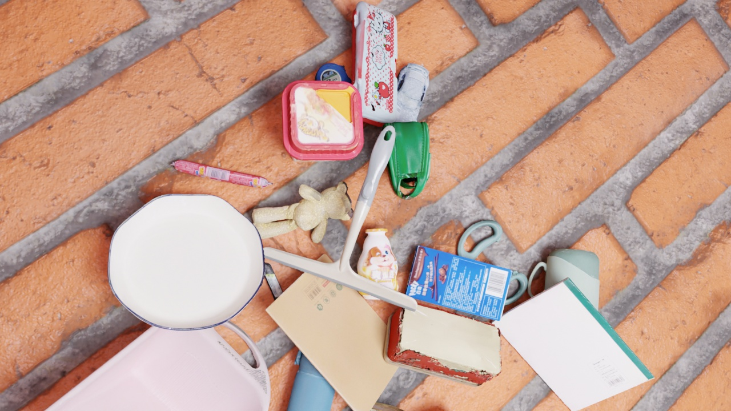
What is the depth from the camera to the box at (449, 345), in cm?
79.7
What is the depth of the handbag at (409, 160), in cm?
81.1
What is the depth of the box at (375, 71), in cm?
84.1
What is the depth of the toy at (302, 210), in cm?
80.5
